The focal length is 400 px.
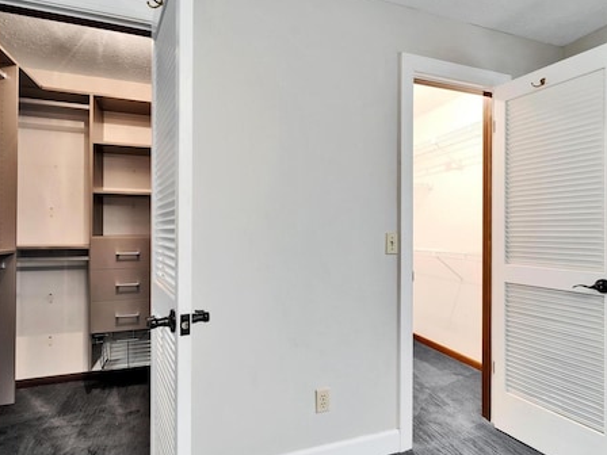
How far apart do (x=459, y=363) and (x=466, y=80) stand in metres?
2.48

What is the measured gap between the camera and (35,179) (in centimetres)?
326

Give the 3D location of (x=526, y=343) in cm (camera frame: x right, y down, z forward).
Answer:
(128, 66, 224)

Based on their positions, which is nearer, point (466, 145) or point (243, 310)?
point (243, 310)

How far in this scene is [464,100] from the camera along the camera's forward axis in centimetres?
364

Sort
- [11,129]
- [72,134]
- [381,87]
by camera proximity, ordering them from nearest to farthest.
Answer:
[381,87], [11,129], [72,134]

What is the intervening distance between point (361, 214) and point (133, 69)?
2263 mm

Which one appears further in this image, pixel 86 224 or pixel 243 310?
pixel 86 224

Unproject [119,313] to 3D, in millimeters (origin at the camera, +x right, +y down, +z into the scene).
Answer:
(-1408, 667, 3154)

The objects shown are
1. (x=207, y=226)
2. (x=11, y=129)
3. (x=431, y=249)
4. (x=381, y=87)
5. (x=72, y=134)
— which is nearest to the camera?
(x=207, y=226)

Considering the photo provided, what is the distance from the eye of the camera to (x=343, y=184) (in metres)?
2.07

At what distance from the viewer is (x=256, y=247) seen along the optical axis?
1911mm

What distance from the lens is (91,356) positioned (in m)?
3.26

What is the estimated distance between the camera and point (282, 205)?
196 centimetres

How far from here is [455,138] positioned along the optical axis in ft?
12.3

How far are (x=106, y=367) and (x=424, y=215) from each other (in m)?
3.34

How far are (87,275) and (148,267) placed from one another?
522 millimetres

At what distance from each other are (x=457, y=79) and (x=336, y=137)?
87 cm

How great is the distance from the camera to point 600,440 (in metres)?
1.81

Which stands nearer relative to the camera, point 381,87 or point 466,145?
point 381,87

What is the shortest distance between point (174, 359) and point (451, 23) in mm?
2305

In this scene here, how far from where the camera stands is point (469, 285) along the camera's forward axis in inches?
142

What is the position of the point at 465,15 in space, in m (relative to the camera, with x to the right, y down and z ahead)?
(0.93, -1.21, 2.29)
